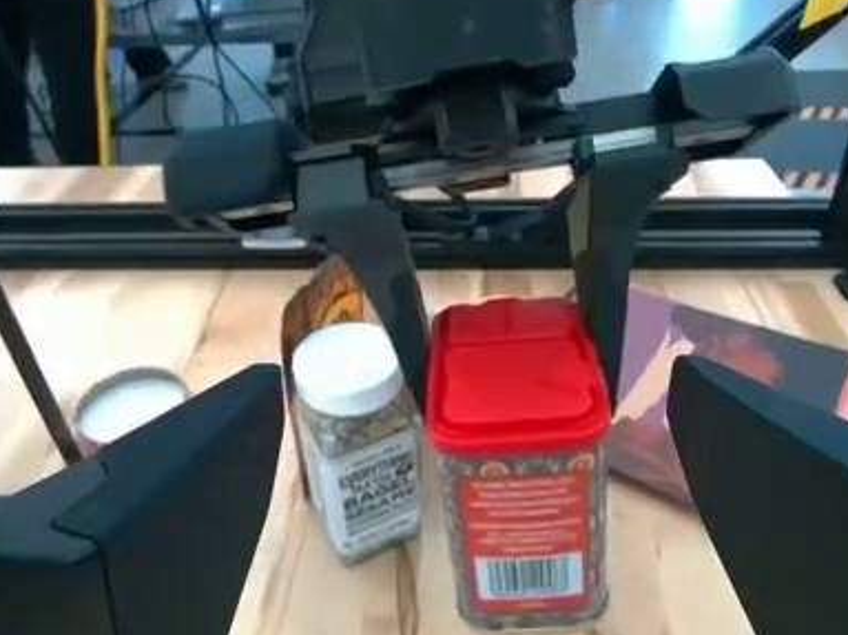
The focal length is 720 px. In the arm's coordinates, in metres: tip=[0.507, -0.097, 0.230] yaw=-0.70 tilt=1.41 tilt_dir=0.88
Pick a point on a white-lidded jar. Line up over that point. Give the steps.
White-lidded jar: at (359, 443)
Where the gripper would land: below the picture
Gap right in the picture ≈ -0.042 m
Gap up in the picture ≈ 0.133 m
Picture right, in the arm's axes = (cos(yaw), sin(yaw)) = (cos(-0.70), sin(-0.70)) = (0.765, -0.644)
Picture up, in the arm's axes = (-sin(yaw), cos(yaw)) = (0.644, 0.765)
Move = gap right * picture right + gap up * picture up = -0.042 * (0.765, -0.644) + 0.133 * (0.644, 0.765) = (0.054, 0.129) m
Goal = tip + move = (0.507, -0.097) + (0.054, 0.129) = (0.561, 0.032) m
Distance to move = sqrt(0.054^2 + 0.129^2) = 0.140 m
Lined up already (within 0.02 m)? 0.140 >= 0.02, so no
